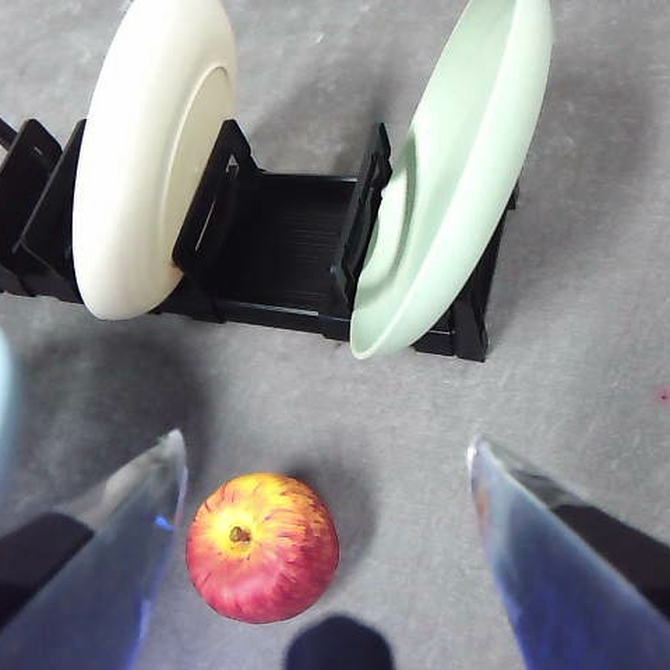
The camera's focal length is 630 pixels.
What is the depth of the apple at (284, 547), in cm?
31.3
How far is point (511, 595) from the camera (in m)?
0.111
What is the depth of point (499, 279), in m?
0.380
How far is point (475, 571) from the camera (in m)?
0.319
